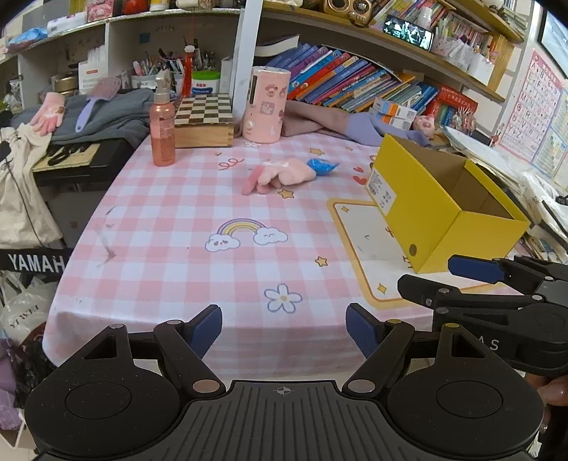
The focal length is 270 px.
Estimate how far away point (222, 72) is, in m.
0.611
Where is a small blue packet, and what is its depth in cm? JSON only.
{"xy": [321, 166], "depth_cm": 45.2}
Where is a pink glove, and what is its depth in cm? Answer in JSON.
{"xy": [280, 174], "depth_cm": 38.8}
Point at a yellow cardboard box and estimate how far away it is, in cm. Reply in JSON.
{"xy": [436, 227], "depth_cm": 30.0}
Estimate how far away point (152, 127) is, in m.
0.362
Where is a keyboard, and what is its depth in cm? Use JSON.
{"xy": [67, 156], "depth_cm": 37.8}
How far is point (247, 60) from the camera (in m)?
0.534
